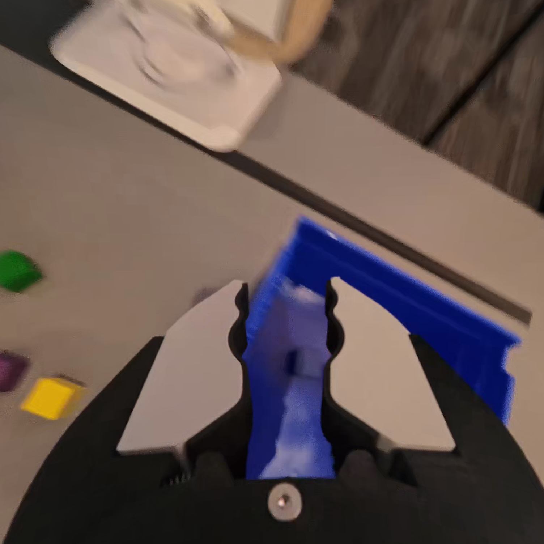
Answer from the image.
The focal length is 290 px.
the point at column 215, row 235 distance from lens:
332 mm
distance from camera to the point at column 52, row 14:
394 mm
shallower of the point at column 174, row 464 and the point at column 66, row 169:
the point at column 174, row 464
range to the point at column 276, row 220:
349 mm
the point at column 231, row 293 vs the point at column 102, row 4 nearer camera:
the point at column 231, row 293
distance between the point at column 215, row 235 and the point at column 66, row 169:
166 mm
